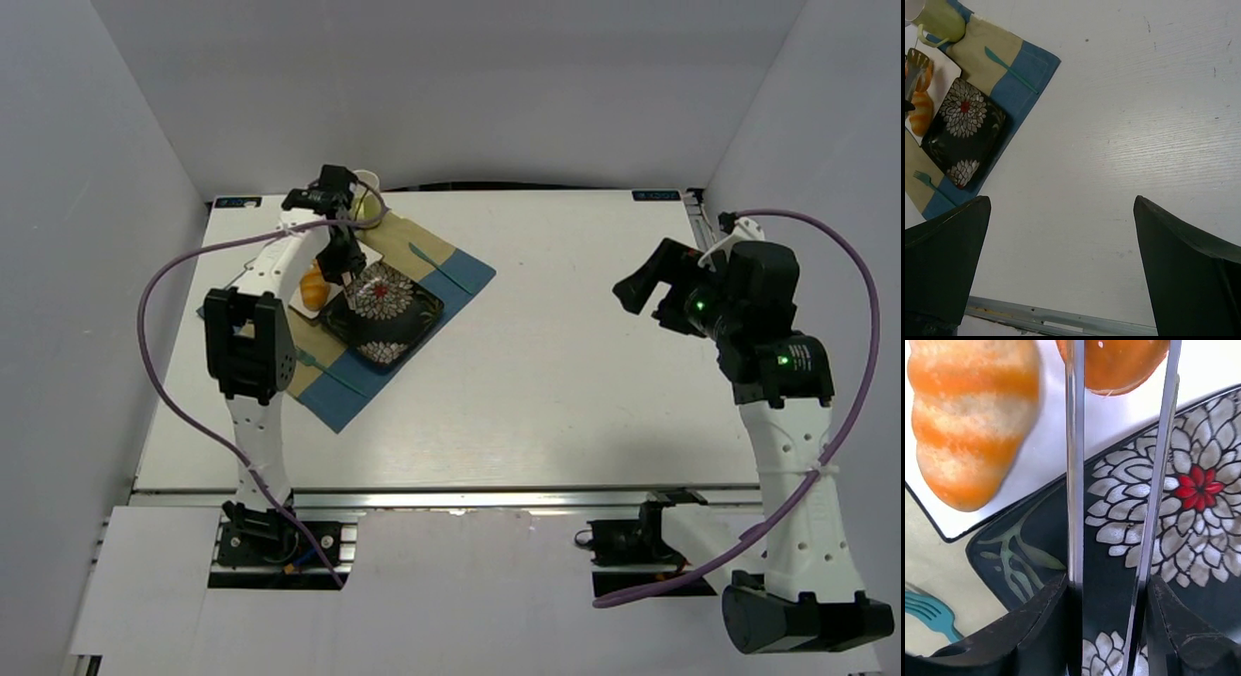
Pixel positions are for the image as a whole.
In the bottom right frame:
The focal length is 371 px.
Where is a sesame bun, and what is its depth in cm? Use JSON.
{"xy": [1115, 350], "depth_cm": 12.8}
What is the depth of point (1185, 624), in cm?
9.1
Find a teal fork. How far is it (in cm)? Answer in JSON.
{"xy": [923, 608], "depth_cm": 26.1}
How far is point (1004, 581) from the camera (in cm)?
23.0
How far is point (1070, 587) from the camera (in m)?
0.130
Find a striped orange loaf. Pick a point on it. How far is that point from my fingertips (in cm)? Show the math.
Where the fingertips would meet: pixel (1108, 582), depth ~ 14.9 cm
Striped orange loaf: pixel (970, 406), depth ~ 16.5 cm
Ahead = object depth - fingertip depth = 16.5 - 14.9 = 1.6 cm
Right of the fingertips ~ -6.3 cm
Down from the fingertips ~ -7.7 cm
Total distance = sqrt(ahead**2 + right**2 + down**2) = sqrt(1.6**2 + (-6.3)**2 + (-7.7)**2) = 10.1 cm
